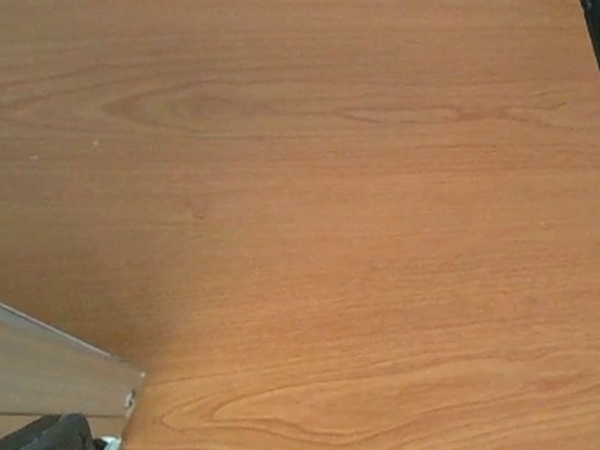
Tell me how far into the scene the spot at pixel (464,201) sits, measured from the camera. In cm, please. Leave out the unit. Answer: 44.1
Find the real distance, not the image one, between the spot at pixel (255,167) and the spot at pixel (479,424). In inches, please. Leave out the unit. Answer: 8.2
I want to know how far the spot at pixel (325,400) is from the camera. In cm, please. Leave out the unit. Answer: 38.7
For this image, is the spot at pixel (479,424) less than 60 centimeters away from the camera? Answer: yes
